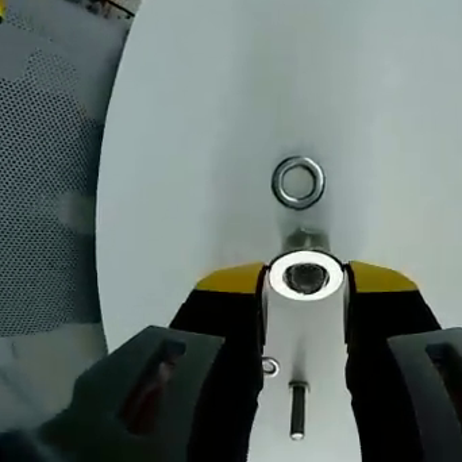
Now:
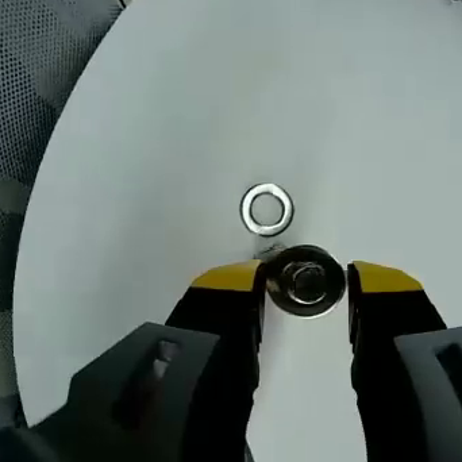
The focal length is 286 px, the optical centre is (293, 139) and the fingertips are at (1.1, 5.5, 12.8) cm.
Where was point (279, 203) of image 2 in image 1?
[309, 173]
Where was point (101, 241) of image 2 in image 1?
[160, 241]
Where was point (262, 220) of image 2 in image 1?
[295, 193]
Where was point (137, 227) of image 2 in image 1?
[186, 223]
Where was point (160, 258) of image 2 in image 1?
[210, 245]
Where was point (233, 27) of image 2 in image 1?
[233, 11]
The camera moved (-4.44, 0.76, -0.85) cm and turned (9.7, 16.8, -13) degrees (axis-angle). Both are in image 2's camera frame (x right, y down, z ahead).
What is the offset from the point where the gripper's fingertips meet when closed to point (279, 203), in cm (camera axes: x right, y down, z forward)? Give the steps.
Same point in image 1: (309, 173)
Lens distortion: small
Without the rotation = (309, 173) rotated by (-9.7, -16.8, 13) degrees = (209, 218)
Shift in x = 209 - 279 = -70 px
Pixels from centre = 209 - 293 = -84 px
Depth = (focal length · move right - pixels from centre · move ahead) / shift = (286 · (-4.44) - (-84) · (-0.85)) / (-70) = (-1269.84 - 71.4) / (-70) = -1341.24 / (-70) = 19.2 cm
Right of the camera = (x - centre x) · depth / focal length = (279 - 293) · 19.2 / 286 = -0.9 cm
Down from the camera = (y - centre y) · depth / focal length = (203 - 139) · 19.2 / 286 = 4.3 cm
Offset = (right, down, depth) - fingertips = (-0.9, 4.3, 19.2) - (1.1, 5.5, 12.8) = (-2.0, -1.2, 6.4) cm
Is that point where the fingertips would close? no
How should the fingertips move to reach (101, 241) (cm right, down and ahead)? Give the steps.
Same point in image 1: (160, 241)
Lens distortion: too large to triangulate
Depth ≈ 14.7 cm
Right of the camera ≈ -12.5 cm
Down from the camera ≈ 6.6 cm
Offset = (right, down, depth) - fingertips = (-12.5, 6.6, 14.7) - (1.1, 5.5, 12.8) = (-13.6, 1.1, 1.9) cm
Is that point where the fingertips would close? no
